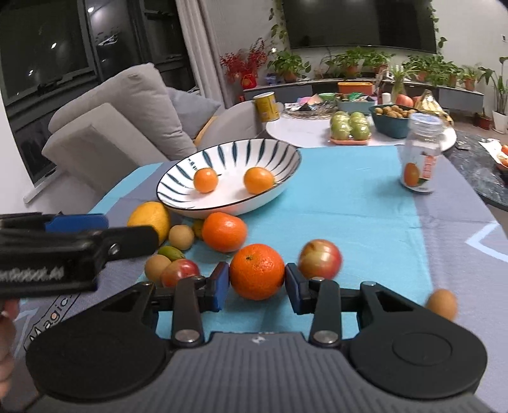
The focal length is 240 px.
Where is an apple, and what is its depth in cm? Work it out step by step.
Position in the image: (321, 259)
Edges: (298, 258), (342, 259)
Span in the image = sqrt((342 - 298)^2 + (259 - 258)^2) = 44 px
Real span: about 3.1 cm
Distance = focal length * real span / span in the image = 240 * 3.1 / 44 = 16.9 cm
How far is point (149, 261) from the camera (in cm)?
18.7
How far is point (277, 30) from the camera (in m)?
1.873
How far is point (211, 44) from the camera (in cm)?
191.3
